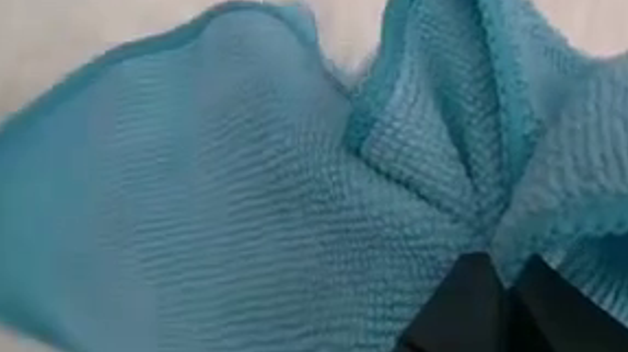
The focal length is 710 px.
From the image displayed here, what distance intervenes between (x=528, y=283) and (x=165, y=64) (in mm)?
231

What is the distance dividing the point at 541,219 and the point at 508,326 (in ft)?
0.08

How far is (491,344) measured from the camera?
0.238ft

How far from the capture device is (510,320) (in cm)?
8.5

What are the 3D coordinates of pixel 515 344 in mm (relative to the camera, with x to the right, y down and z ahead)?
(25, 21, 86)

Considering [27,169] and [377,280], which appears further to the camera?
[27,169]

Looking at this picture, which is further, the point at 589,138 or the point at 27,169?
the point at 27,169

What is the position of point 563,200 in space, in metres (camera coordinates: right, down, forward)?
(0.037, 0.004, 0.102)

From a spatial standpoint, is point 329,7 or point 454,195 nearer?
point 454,195

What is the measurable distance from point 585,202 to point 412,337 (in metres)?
0.04

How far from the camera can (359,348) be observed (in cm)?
13.3

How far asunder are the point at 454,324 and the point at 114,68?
0.803 feet

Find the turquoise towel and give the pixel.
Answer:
(241, 232)

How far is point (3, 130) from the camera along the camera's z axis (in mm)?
291

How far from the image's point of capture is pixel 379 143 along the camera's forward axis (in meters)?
0.13

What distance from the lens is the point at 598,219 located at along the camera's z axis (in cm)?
9.8

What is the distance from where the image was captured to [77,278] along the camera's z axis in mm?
278

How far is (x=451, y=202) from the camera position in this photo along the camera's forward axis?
12.2 centimetres
